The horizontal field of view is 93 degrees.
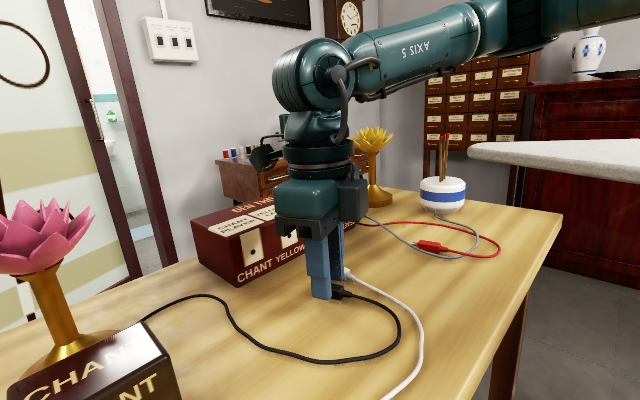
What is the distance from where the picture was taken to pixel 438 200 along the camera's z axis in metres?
0.548

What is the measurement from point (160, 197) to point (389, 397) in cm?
162.5

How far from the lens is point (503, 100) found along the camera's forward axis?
188.7cm

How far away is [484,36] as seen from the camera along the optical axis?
13.16 inches

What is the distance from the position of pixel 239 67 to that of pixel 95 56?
225.1 centimetres

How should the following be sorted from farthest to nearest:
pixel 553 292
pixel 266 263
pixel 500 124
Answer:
pixel 500 124 → pixel 553 292 → pixel 266 263

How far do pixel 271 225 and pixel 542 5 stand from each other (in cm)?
39.9

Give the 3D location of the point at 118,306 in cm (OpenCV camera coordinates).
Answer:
(-24.1, 12.7, 36.2)

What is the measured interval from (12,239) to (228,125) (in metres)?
1.695

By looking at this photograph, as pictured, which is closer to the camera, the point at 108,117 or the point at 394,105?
the point at 394,105

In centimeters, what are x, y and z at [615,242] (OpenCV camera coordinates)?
(146.8, 21.1, 150.6)

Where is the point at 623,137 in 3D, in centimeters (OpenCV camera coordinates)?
(138.9, -28.6, 138.8)

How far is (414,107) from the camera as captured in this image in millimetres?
2601

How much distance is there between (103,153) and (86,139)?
0.333 feet

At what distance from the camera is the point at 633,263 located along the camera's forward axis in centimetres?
148.6

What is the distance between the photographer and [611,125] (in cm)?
140.5

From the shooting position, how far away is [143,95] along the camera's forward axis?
1461 mm

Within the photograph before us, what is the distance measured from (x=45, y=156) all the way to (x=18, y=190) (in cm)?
19.2

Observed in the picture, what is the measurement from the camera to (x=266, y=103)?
1957 mm

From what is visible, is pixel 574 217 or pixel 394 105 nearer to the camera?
pixel 574 217

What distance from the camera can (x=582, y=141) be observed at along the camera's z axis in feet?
2.363

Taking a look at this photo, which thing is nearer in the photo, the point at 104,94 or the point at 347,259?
the point at 347,259

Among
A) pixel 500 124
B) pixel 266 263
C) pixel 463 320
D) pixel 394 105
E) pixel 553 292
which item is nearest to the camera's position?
pixel 463 320
